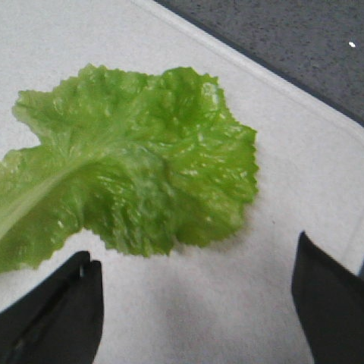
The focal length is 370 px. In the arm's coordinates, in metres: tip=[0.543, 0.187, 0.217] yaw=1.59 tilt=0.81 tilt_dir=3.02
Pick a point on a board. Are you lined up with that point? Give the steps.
Board: pixel (313, 182)
Spot straight below the gripper: (177, 303)
Error right in the picture ≈ 0.078 m
Error up in the picture ≈ 0.066 m
Picture right, in the arm's axes = (cos(yaw), sin(yaw)) = (cos(1.59), sin(1.59)) = (-0.019, 1.000)
Picture up, in the arm's axes = (-sin(yaw), cos(yaw)) = (-1.000, -0.019)
Move = error right * picture right + error up * picture up = 0.078 * (-0.019, 1.000) + 0.066 * (-1.000, -0.019) = (-0.067, 0.077) m
New position = tip + move = (0.543, 0.187) + (-0.067, 0.077) = (0.476, 0.264) m
Distance to move = sqrt((-0.067)^2 + 0.077^2) = 0.102 m
Lined up (within 0.02 m)? 0.102 >= 0.02, so no
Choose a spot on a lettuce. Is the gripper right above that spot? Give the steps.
Lettuce: pixel (122, 186)
Spot straight below the gripper: (177, 303)
Error right in the picture ≈ -0.029 m
Error up in the picture ≈ 0.052 m
Picture right, in the arm's axes = (cos(yaw), sin(yaw)) = (cos(1.59), sin(1.59)) = (-0.019, 1.000)
Picture up, in the arm's axes = (-sin(yaw), cos(yaw)) = (-1.000, -0.019)
Move = error right * picture right + error up * picture up = -0.029 * (-0.019, 1.000) + 0.052 * (-1.000, -0.019) = (-0.051, -0.030) m
New position = tip + move = (0.543, 0.187) + (-0.051, -0.030) = (0.492, 0.157) m
Distance to move = sqrt((-0.051)^2 + (-0.030)^2) = 0.059 m
Lined up (within 0.02 m)? 0.059 >= 0.02, so no
